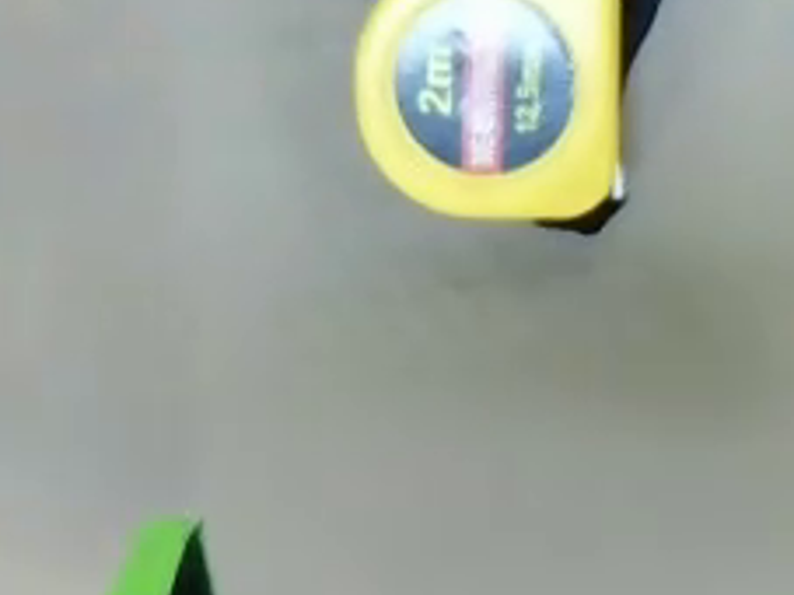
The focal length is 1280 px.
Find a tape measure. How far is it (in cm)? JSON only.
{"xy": [494, 54], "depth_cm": 27.1}
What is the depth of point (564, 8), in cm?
26.8
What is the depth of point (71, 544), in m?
0.323
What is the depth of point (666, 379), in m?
0.302
